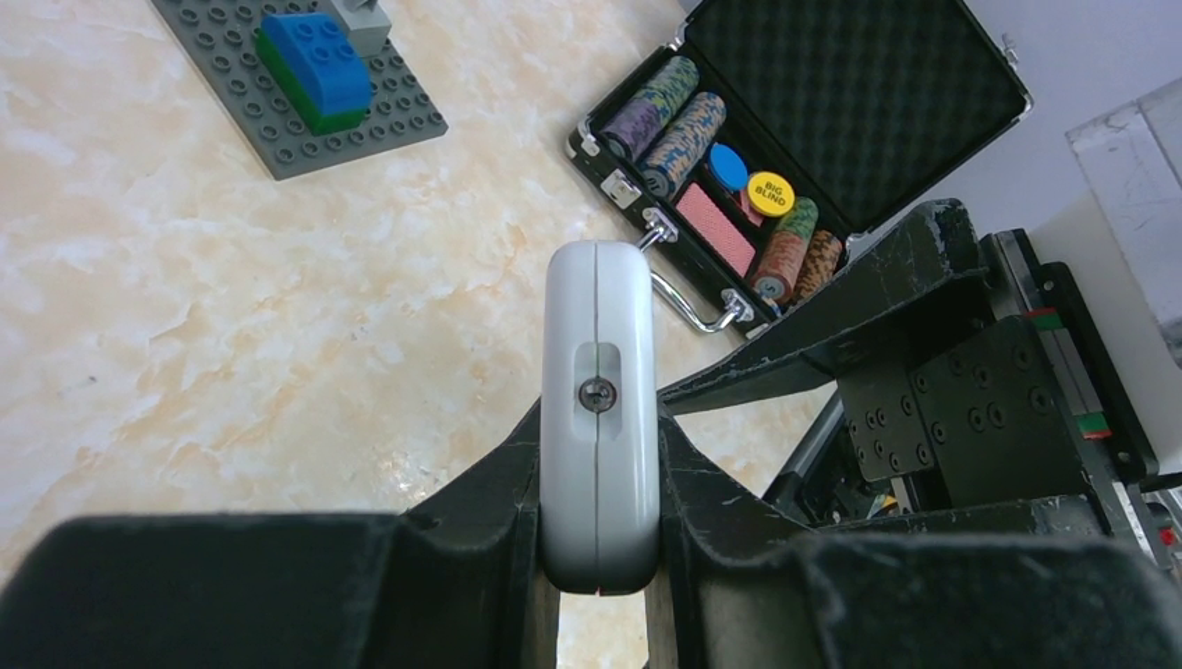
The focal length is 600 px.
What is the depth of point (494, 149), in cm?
45.7
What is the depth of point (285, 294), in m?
0.327
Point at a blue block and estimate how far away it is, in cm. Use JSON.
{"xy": [305, 35], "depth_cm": 33.8}
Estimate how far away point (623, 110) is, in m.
0.506
